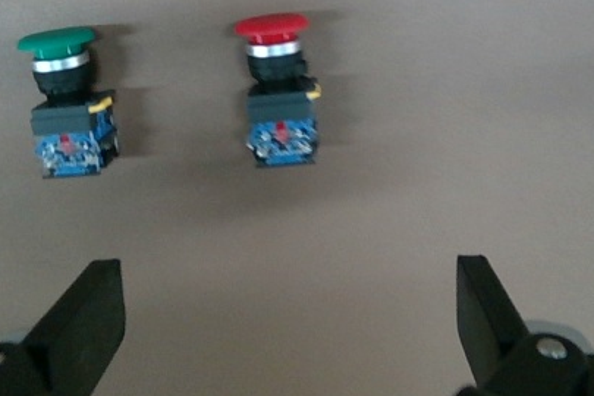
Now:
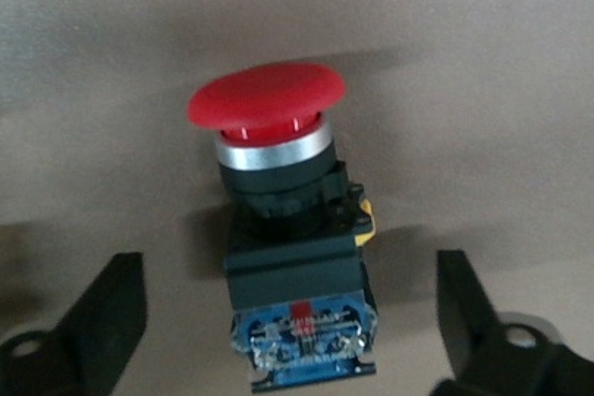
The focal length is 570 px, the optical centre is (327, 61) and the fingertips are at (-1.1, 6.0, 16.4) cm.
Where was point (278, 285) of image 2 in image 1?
[270, 113]
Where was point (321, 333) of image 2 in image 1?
[290, 139]
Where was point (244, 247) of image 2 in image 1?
[255, 93]
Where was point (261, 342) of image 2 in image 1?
[261, 142]
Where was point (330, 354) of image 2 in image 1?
[293, 150]
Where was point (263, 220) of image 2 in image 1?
[264, 82]
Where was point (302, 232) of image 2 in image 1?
[283, 89]
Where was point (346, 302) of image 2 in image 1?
[302, 125]
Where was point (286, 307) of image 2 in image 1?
[273, 124]
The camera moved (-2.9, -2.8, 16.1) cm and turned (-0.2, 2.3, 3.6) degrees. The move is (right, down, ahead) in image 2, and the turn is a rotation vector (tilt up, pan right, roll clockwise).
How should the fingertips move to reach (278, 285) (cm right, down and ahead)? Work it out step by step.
Same point in image 1: (270, 113)
Lens distortion: small
With the camera's turn undone = (270, 113) rotated by (0.2, -2.3, -3.6) degrees = (250, 115)
Disparity in y = 115 − 285 = -170 px
Pixels from centre = 115 − 61 = 54 px
Depth = (focal length × move down − pixels from centre × move ahead) / disparity = (570 × (-2.8) − 54 × 16.1) / (-170) = (-1596 − 869.4) / (-170) = -2465.4 / (-170) = 14.5 cm
Right of the camera = (x − centre x) × depth / focal length = (278 − 327) × 14.5 / 570 = -1.2 cm
Down from the camera = (y − centre y) × depth / focal length = (285 − 61) × 14.5 / 570 = 5.7 cm
From the fingertips = (right, down, depth) − fingertips = (-1.2, 5.7, 14.5) − (-1.1, 6.0, 16.4) = (-0.1, -0.3, -1.9) cm
Between the fingers? yes
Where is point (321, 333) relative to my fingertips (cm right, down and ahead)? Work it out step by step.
Same point in image 1: (290, 139)
Lens distortion: small
With the camera's turn undone = (290, 139) rotated by (0.2, -2.3, -3.6) degrees = (272, 140)
Disparity in y = 140 − 333 = -193 px
Pixels from centre = 140 − 61 = 79 px
Depth = (focal length × move down − pixels from centre × move ahead) / disparity = (570 × (-2.8) − 79 × 16.1) / (-193) = (-1596 − 1271.9) / (-193) = -2867.9 / (-193) = 14.9 cm
Right of the camera = (x − centre x) × depth / focal length = (321 − 327) × 14.9 / 570 = -0.2 cm
Down from the camera = (y − centre y) × depth / focal length = (333 − 61) × 14.9 / 570 = 7.1 cm
From the fingertips = (right, down, depth) − fingertips = (-0.2, 7.1, 14.9) − (-1.1, 6.0, 16.4) = (0.9, 1.1, -1.5) cm
Between the fingers? maybe
